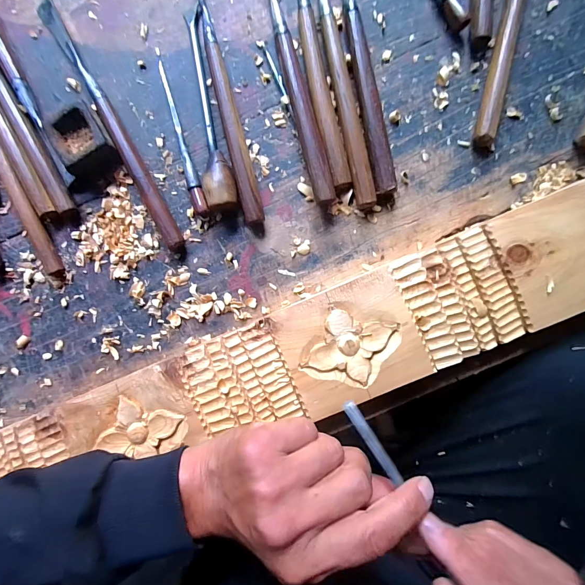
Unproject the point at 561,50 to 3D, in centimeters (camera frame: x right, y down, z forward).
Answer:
(23.9, -21.7, 31.7)

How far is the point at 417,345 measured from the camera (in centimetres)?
29.5

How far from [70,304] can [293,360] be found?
0.221 metres

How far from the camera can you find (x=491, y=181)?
0.319m

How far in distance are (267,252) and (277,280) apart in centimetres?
2.8

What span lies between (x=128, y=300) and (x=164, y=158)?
0.140 meters

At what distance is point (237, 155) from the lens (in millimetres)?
295

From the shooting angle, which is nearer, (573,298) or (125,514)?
(125,514)

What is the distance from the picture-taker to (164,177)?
0.313m

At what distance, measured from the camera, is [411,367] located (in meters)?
0.297

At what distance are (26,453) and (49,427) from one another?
0.107 ft

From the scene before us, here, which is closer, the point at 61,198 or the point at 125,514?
the point at 125,514

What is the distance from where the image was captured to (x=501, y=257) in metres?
0.293

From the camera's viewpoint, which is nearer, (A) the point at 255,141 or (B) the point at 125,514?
(B) the point at 125,514

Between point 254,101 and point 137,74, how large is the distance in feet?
0.373

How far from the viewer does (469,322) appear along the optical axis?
0.296 metres

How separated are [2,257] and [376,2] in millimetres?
425

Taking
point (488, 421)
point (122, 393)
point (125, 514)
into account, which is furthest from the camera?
point (488, 421)

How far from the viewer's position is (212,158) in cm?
29.9

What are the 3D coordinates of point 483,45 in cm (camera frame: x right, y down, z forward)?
(16.9, -22.1, 31.1)

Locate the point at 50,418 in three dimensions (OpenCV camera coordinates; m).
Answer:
(-0.218, 0.112, 0.291)

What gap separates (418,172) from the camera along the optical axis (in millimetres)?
317

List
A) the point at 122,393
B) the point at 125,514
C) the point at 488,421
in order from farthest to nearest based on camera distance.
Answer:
the point at 488,421 → the point at 122,393 → the point at 125,514
